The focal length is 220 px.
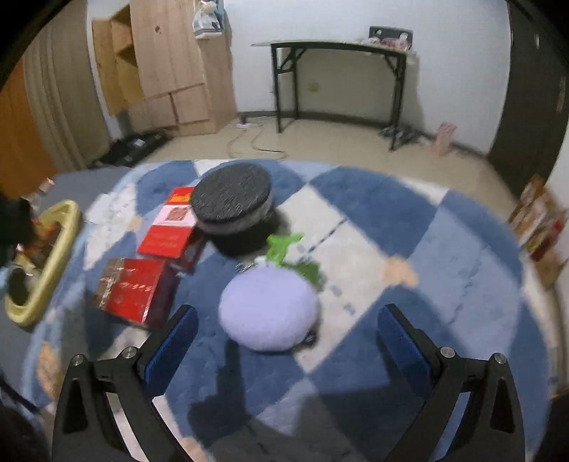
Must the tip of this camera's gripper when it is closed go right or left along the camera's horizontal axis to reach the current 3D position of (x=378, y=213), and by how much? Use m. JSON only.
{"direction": "right", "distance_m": 0.089}

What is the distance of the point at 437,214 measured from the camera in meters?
0.188

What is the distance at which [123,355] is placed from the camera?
62mm

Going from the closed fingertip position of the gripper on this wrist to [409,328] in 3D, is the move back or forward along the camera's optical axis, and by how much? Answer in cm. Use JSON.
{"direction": "back", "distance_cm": 4.6}

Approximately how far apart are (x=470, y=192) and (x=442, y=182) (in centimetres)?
25.4

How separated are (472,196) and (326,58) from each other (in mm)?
1587

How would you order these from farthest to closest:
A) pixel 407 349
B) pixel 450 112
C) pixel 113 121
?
1. pixel 113 121
2. pixel 450 112
3. pixel 407 349

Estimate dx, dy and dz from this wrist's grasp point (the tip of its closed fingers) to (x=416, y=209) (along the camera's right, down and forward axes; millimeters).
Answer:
(134, -72, 66)

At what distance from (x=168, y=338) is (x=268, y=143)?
1659 millimetres

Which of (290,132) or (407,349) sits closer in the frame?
(407,349)

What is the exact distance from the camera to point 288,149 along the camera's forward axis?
4.830 feet

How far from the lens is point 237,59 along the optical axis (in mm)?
1535

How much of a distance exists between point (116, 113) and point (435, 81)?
320.1 cm

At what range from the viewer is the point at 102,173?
484 millimetres

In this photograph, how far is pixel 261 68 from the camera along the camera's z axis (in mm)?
1582

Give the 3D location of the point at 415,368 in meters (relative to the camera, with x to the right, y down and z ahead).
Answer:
(0.052, 0.049, 0.067)

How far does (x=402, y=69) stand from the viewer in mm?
973

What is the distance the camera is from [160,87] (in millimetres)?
1449

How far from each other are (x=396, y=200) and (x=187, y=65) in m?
2.004

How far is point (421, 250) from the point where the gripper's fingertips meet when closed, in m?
0.127

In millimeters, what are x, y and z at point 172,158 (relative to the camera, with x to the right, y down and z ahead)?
(-885, -686, 1538)

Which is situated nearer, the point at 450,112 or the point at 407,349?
the point at 407,349

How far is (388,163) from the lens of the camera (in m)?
1.349

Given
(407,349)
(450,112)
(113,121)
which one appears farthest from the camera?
(113,121)

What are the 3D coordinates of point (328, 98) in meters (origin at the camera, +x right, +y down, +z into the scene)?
(0.409, -1.313, 1.681)

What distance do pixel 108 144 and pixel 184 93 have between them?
43.66 inches
